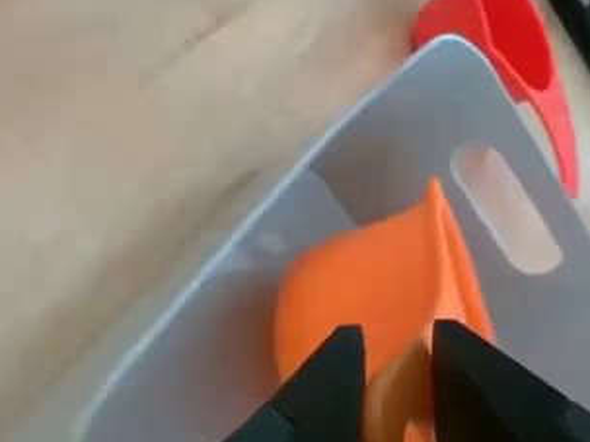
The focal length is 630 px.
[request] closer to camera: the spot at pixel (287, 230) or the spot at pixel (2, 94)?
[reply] the spot at pixel (2, 94)
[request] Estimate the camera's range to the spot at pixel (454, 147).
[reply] 0.202 m
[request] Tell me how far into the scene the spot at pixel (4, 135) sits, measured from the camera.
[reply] 0.168 m
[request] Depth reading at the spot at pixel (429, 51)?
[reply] 0.178 m
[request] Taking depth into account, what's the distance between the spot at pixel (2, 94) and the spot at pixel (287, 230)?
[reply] 0.098 m
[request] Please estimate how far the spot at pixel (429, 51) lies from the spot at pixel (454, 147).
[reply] 0.037 m
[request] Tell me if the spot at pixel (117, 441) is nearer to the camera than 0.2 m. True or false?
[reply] true
